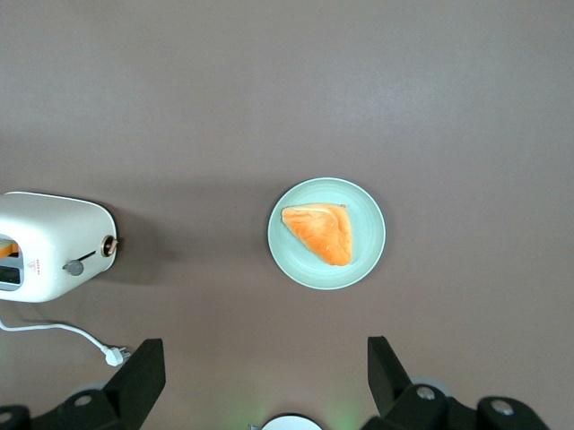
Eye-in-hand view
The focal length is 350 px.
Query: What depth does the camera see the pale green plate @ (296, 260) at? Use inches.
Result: 24.4 inches
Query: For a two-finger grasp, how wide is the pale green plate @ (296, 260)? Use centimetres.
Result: 20.1 centimetres
